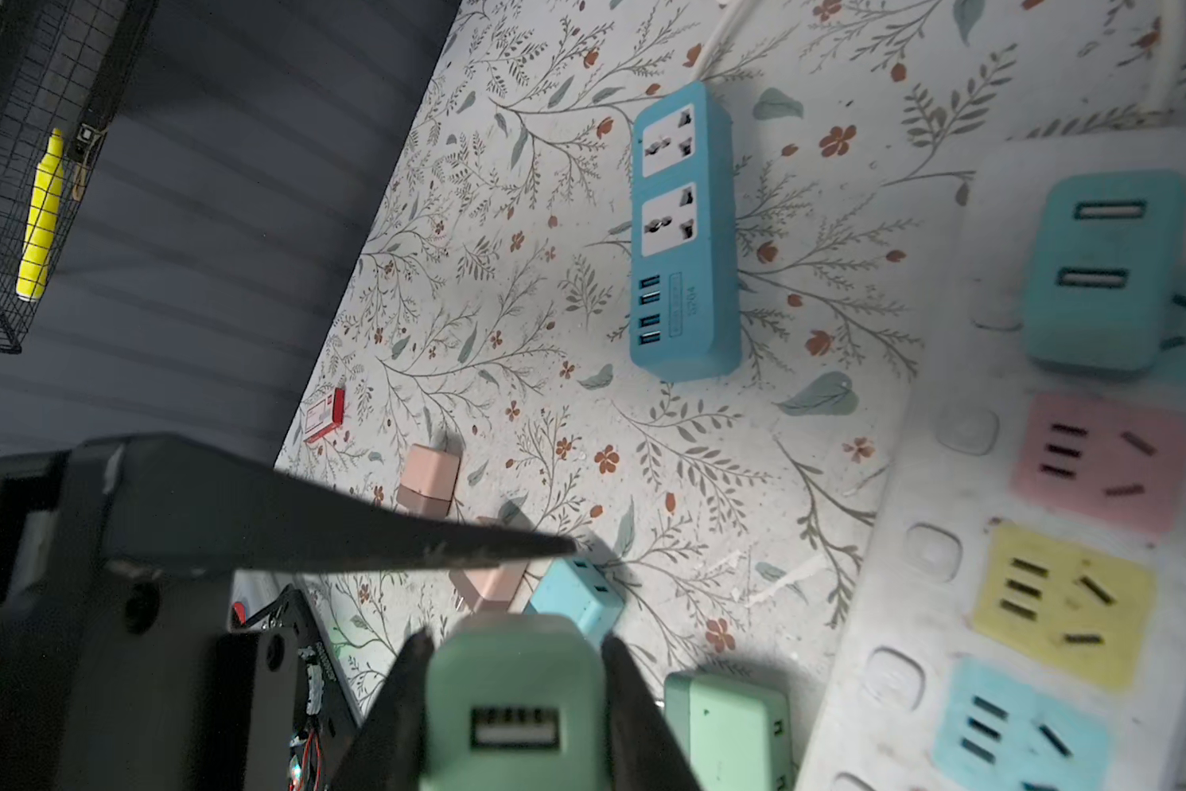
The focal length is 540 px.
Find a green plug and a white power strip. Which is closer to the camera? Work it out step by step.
Green plug: at (515, 729), depth ≈ 7.4 cm
White power strip: at (941, 474), depth ≈ 18.6 cm
Depths: 7.4 < 18.6
Answer: green plug
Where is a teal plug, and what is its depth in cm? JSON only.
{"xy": [1106, 267], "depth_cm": 13.7}
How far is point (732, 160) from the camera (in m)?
0.312
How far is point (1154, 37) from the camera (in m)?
0.198
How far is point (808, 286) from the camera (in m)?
0.265
